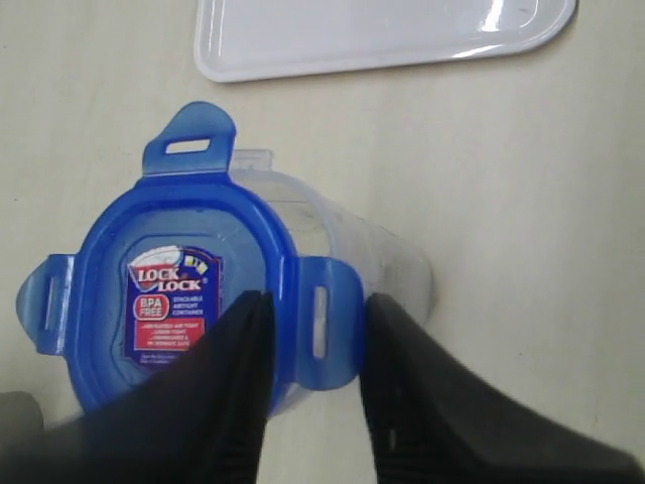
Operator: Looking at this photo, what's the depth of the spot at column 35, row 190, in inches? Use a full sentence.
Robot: The spot at column 35, row 190 sits 17.7 in from the camera.
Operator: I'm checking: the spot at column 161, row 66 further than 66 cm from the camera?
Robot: no
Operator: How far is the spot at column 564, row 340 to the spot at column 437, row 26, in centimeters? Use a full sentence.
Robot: The segment joining the spot at column 564, row 340 and the spot at column 437, row 26 has a length of 19.4 cm.
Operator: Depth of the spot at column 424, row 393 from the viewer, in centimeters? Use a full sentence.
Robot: The depth of the spot at column 424, row 393 is 7.3 cm.
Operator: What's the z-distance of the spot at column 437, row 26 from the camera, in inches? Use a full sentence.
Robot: The range from the camera to the spot at column 437, row 26 is 12.0 in.
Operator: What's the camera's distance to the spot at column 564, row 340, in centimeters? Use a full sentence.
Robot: The camera is separated from the spot at column 564, row 340 by 25.6 cm.
